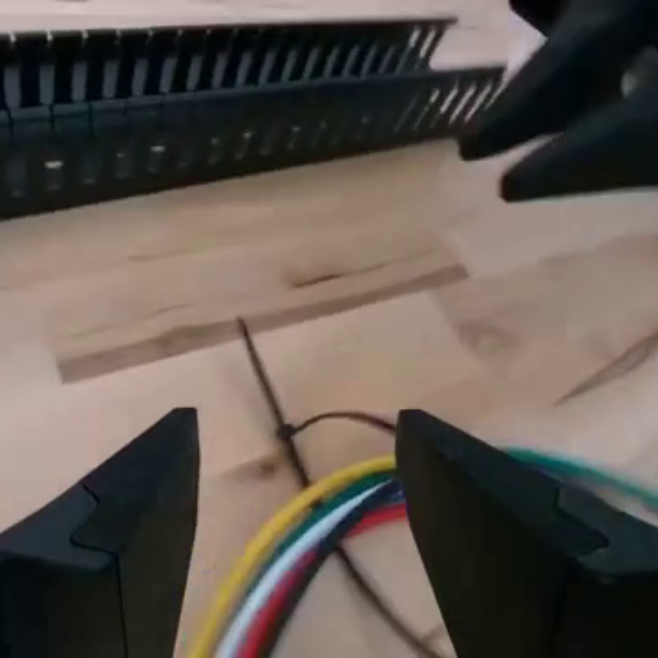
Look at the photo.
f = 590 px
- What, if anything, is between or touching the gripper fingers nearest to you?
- Possibly the bundle of coloured wires
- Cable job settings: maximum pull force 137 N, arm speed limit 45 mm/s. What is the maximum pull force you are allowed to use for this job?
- 137 N
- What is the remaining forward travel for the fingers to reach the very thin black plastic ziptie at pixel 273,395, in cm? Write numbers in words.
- Ten centimetres
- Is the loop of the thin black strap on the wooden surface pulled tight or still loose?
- It is still loose, with its loop wide open.
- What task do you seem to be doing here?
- You seem to be bundling coloured wires together with a zip tie.
